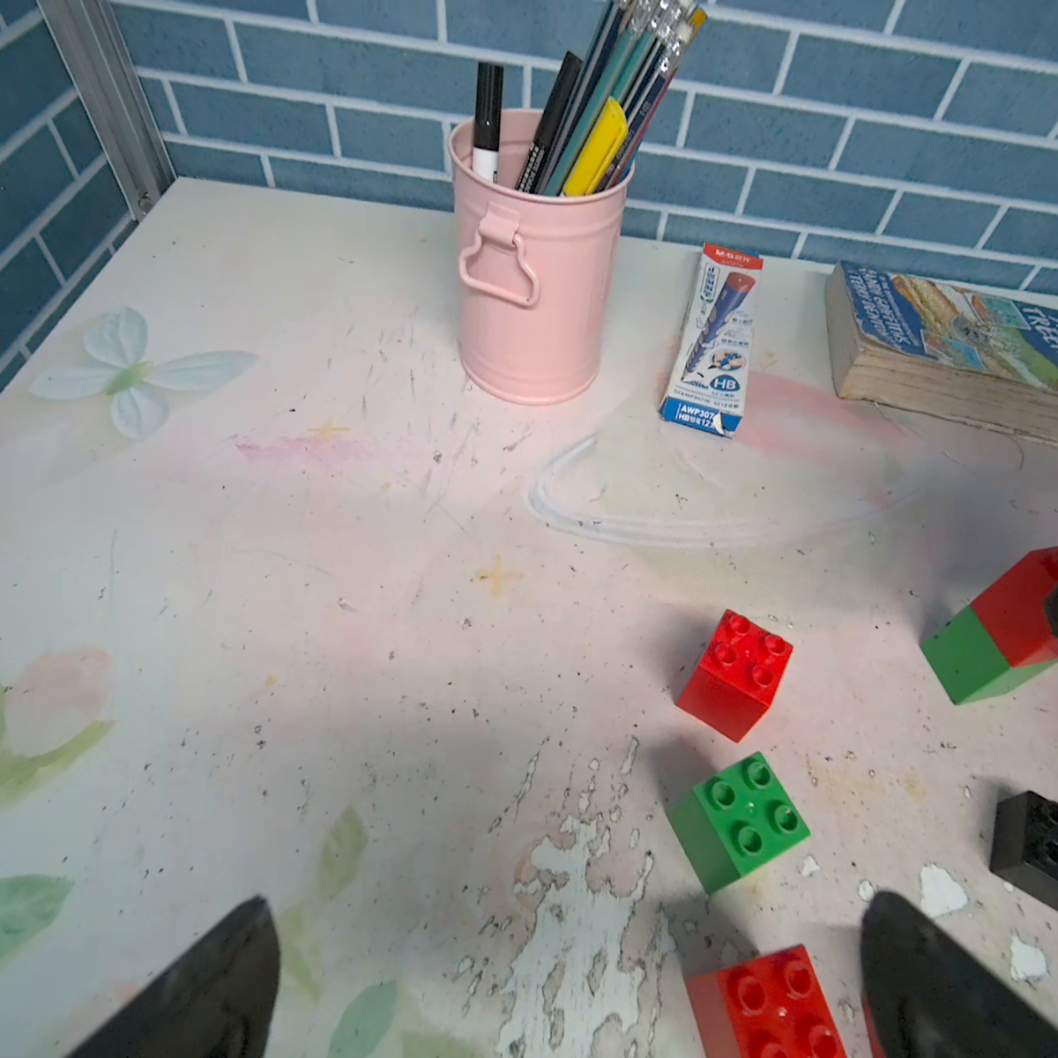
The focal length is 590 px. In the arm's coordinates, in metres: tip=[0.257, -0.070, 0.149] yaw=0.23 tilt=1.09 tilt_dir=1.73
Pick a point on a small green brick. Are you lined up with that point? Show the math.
Small green brick: at (737, 821)
Where the gripper would land if lowered straight down: (513, 966)
Error right in the picture ~ 0.076 m
Error up in the picture ~ 0.040 m
Picture right, in the arm's axes = (cos(yaw), sin(yaw)) = (cos(0.23), sin(0.23)) = (0.974, 0.228)
Picture up, in the arm's axes = (-sin(yaw), cos(yaw)) = (-0.228, 0.974)
Move = error right * picture right + error up * picture up = 0.076 * (0.974, 0.228) + 0.040 * (-0.228, 0.974) = (0.065, 0.056) m
Goal = tip + move = (0.257, -0.070) + (0.065, 0.056) = (0.322, -0.014) m
Distance to move = sqrt(0.065**2 + 0.056**2) = 0.086 m
Lined up (within 0.02 m)? 0.086 >= 0.02, so no
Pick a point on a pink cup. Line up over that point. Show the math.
Pink cup: at (537, 248)
Where the gripper would land if lowered straight down: (513, 966)
Error right in the picture ~ -0.007 m (measured in the arm's xy plane; from this camera angle, the point appears right of the landing spot)
Error up in the picture ~ 0.285 m
Picture right, in the arm's axes = (cos(yaw), sin(yaw)) = (cos(0.23), sin(0.23)) = (0.974, 0.228)
Picture up, in the arm's axes = (-sin(yaw), cos(yaw)) = (-0.228, 0.974)
Move = error right * picture right + error up * picture up = -0.007 * (0.974, 0.228) + 0.285 * (-0.228, 0.974) = (-0.072, 0.276) m
Goal = tip + move = (0.257, -0.070) + (-0.072, 0.276) = (0.185, 0.206) m
Distance to move = sqrt((-0.072)**2 + 0.276**2) = 0.285 m
Lined up already (within 0.02 m)? 0.285 >= 0.02, so no
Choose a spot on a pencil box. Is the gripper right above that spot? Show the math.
Pencil box: at (713, 361)
Where the gripper would land if lowered straight down: (513, 966)
Error right in the picture ~ 0.117 m
Error up in the picture ~ 0.319 m
Picture right, in the arm's axes = (cos(yaw), sin(yaw)) = (cos(0.23), sin(0.23)) = (0.974, 0.228)
Picture up, in the arm's axes = (-sin(yaw), cos(yaw)) = (-0.228, 0.974)
Move = error right * picture right + error up * picture up = 0.117 * (0.974, 0.228) + 0.319 * (-0.228, 0.974) = (0.041, 0.337) m
Goal = tip + move = (0.257, -0.070) + (0.041, 0.337) = (0.298, 0.267) m
Distance to move = sqrt(0.041**2 + 0.337**2) = 0.339 m
Lined up (within 0.02 m)? 0.339 >= 0.02, so no
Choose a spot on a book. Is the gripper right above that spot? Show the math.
Book: at (960, 354)
Where the gripper would land if lowered straight down: (513, 966)
Error right in the picture ~ 0.278 m
Error up in the picture ~ 0.319 m
Picture right, in the arm's axes = (cos(yaw), sin(yaw)) = (cos(0.23), sin(0.23)) = (0.974, 0.228)
Picture up, in the arm's axes = (-sin(yaw), cos(yaw)) = (-0.228, 0.974)
Move = error right * picture right + error up * picture up = 0.278 * (0.974, 0.228) + 0.319 * (-0.228, 0.974) = (0.198, 0.374) m
Goal = tip + move = (0.257, -0.070) + (0.198, 0.374) = (0.455, 0.304) m
Distance to move = sqrt(0.198**2 + 0.374**2) = 0.423 m
Lined up (within 0.02 m)? 0.423 >= 0.02, so no
